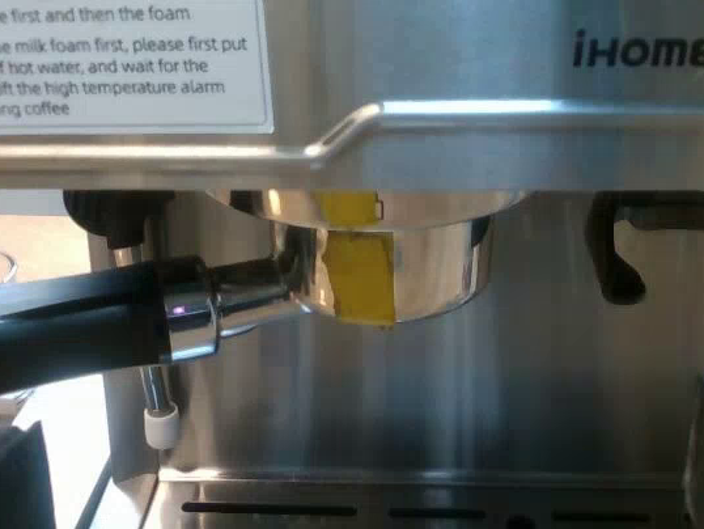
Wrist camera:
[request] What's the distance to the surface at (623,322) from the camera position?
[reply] Estimated at 288 mm.
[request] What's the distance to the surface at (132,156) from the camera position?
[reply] Estimated at 145 mm.
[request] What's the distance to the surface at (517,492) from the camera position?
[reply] Estimated at 308 mm.
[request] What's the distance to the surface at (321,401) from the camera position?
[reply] Estimated at 305 mm.
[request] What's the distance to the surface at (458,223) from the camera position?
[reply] Estimated at 186 mm.
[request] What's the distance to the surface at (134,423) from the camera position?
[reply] Estimated at 316 mm.
